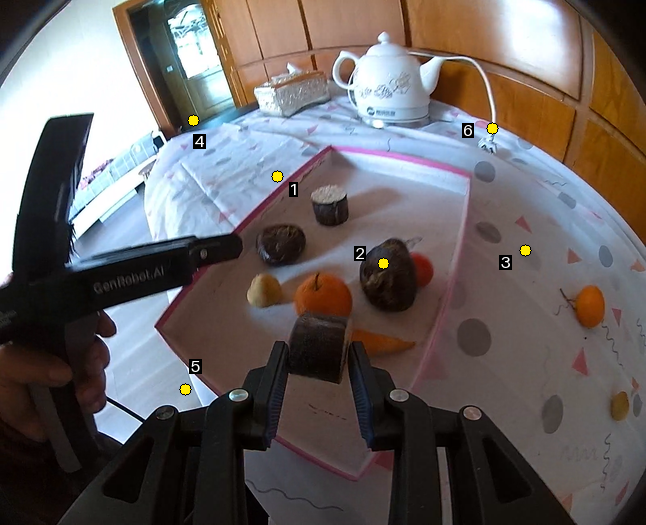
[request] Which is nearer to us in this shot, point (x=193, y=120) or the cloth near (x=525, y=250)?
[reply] the cloth near (x=525, y=250)
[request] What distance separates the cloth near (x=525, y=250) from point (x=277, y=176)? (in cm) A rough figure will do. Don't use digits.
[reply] thirty-two centimetres
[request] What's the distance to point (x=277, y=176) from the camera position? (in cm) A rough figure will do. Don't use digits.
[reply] thirty-two centimetres
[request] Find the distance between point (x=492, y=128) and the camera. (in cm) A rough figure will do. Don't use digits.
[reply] twenty-five centimetres
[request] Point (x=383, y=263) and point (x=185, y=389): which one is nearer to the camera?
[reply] point (x=383, y=263)
